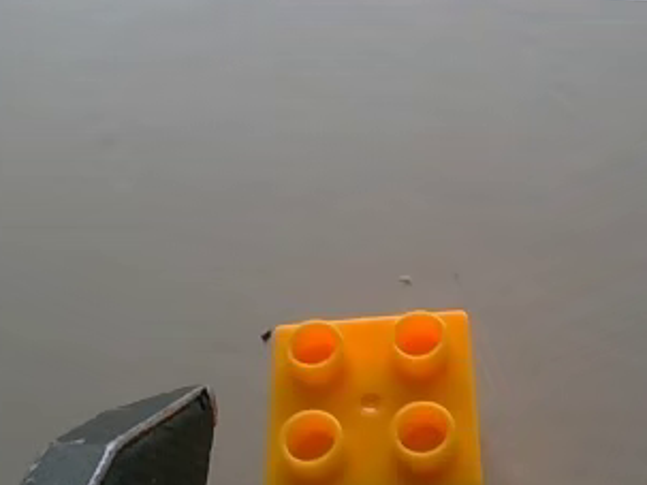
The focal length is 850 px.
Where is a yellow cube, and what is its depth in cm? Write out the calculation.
Pixel: (374, 447)
Endpoints: (267, 457), (478, 443)
Size in the image = sqrt((478 - 267)^2 + (457 - 443)^2) = 211 px
Actual size ≈ 3.1 cm
Distance = focal length * actual size / size in the image = 850 * 3.1 / 211 = 12.5 cm
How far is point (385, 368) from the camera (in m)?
0.133
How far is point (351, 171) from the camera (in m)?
0.221
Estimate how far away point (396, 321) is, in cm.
13.8
